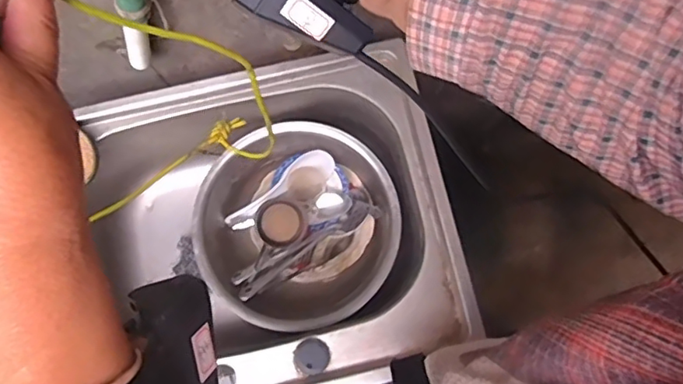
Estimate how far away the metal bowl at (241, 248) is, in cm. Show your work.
Edges: (190, 230), (402, 230)
True size ≈ 29.9 cm
Apparent size = 402 - 190 = 212 px
Focal length ≈ 560 px
Depth = focal length × true size / apparent size = 560 × 29.9 / 212 = 79.0 cm
